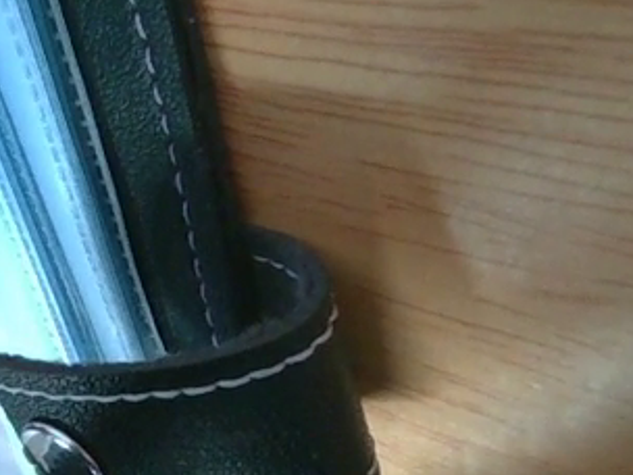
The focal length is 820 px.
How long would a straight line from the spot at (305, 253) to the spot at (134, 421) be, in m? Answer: 0.021 metres
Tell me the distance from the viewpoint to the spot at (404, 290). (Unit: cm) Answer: 7.4 centimetres
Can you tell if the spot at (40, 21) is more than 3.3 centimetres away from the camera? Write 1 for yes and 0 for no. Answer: 1
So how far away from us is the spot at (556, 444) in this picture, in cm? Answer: 7.3 centimetres
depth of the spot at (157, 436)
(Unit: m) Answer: 0.064 metres
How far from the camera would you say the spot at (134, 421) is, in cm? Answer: 6.4 centimetres
